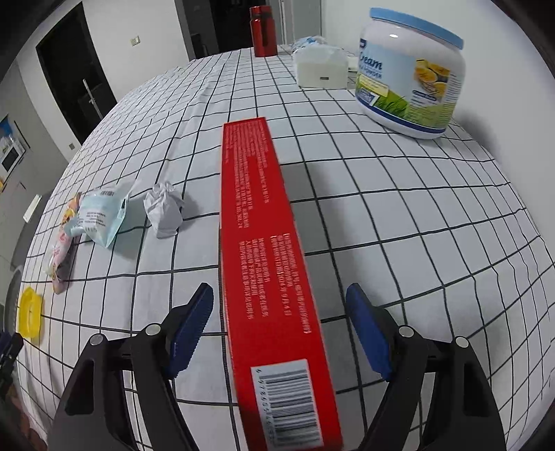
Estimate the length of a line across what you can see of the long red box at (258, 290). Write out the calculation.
Real span ≈ 3.4 cm
Edge pixels: (223, 298), (308, 281)
Span in pixels = √((308 - 223)² + (298 - 281)²) = 87 px
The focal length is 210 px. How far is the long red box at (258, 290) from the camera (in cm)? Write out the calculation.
Depth = focal length × real span / span in pixels = 210 × 3.4 / 87 = 8.2 cm
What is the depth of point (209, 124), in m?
0.248
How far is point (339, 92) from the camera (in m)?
0.285
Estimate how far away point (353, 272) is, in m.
0.135
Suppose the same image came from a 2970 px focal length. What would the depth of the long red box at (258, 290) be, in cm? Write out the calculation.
Depth = focal length × real span / span in pixels = 2970 × 3.4 / 87 = 116.1 cm
